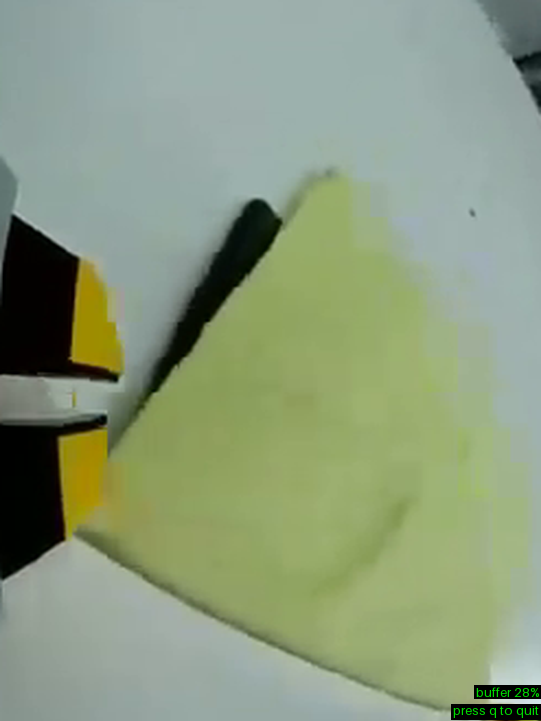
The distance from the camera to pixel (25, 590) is 128 millimetres.
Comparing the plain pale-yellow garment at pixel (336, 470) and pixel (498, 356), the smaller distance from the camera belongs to the plain pale-yellow garment at pixel (336, 470).
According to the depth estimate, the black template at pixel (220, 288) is 193 millimetres from the camera.
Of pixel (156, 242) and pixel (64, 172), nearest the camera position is pixel (64, 172).
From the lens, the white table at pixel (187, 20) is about 199 millimetres away.
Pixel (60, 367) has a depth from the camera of 89 millimetres.
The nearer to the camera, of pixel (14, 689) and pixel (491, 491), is pixel (14, 689).
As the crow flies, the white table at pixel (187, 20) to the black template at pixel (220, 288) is 156 millimetres.
